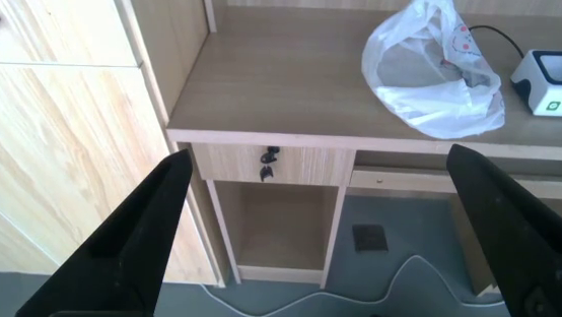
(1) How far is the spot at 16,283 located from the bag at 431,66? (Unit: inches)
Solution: 51.1 in
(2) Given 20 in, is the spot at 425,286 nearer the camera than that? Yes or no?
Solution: no
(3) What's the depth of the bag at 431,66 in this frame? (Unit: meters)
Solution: 0.654 m
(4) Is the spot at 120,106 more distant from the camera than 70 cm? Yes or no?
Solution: no
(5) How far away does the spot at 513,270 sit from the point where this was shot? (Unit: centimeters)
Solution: 8.9 cm
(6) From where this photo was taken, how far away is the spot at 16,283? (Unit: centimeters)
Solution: 101.8 cm
